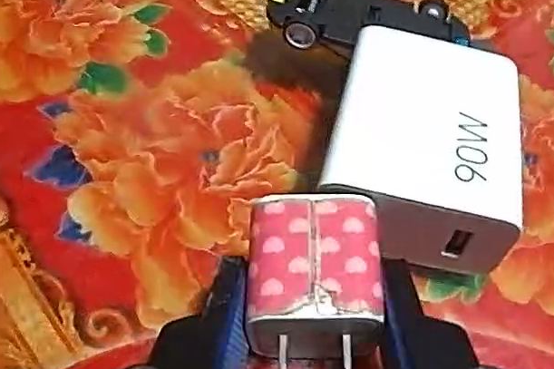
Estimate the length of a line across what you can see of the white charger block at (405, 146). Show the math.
Physical size: about 4.8 cm
Edge pixels: (332, 129), (521, 174)
Apparent size = sqrt((521 - 332)^2 + (174 - 129)^2) = 194 px
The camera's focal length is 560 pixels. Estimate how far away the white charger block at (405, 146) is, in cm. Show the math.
Distance = focal length * physical size / apparent size = 560 * 4.8 / 194 = 13.9 cm
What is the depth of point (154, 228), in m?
0.150
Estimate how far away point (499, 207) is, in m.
0.125
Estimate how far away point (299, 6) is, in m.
0.180
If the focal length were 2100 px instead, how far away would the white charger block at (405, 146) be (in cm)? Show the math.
Distance = focal length * physical size / apparent size = 2100 * 4.8 / 194 = 52.0 cm
